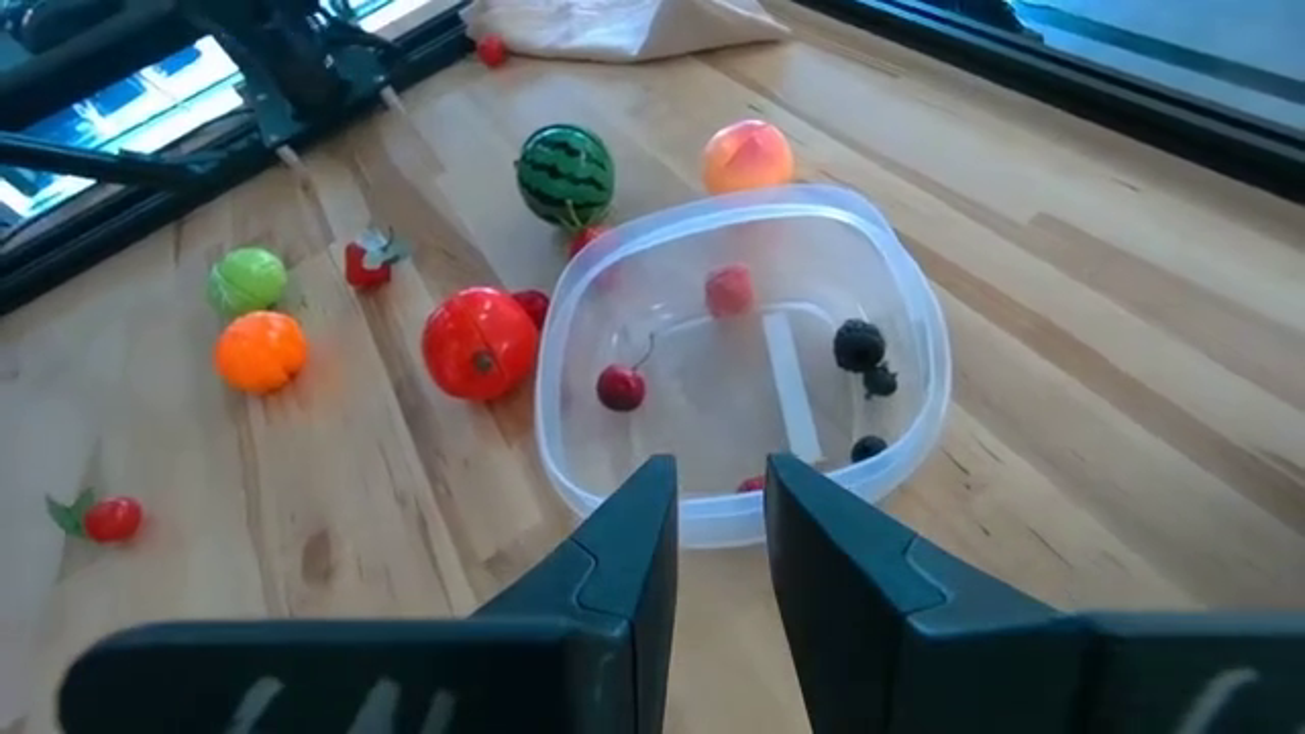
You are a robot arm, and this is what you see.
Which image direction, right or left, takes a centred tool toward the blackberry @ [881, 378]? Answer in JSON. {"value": "right"}
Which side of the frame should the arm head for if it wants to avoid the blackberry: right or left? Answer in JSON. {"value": "left"}
